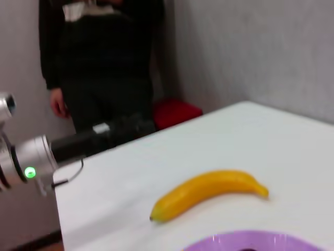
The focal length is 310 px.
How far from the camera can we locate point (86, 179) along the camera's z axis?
0.702 meters

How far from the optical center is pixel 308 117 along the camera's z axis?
73.9cm

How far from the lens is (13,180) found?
42.5cm

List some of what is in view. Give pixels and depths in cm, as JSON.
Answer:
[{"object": "banana", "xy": [209, 194], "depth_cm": 52.7}, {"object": "purple plate", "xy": [250, 243], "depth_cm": 35.7}]

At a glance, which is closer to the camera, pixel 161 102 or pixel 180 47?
pixel 180 47

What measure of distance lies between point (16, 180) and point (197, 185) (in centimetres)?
27.0

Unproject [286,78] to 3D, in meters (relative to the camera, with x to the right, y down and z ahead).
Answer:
(0.275, -0.114, 0.754)

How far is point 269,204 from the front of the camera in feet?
1.598

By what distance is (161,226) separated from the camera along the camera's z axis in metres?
0.495

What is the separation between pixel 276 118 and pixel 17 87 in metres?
1.121

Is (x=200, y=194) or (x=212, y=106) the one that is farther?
(x=212, y=106)

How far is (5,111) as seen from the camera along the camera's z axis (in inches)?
16.43

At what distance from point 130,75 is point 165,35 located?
23.2 cm

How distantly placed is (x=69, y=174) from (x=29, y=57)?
842 millimetres

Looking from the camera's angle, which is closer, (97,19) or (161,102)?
(97,19)

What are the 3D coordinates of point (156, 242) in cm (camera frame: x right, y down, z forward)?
(-2.1, 17.0, 46.4)

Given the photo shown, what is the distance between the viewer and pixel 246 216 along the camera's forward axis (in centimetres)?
47.3

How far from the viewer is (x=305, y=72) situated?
693 mm
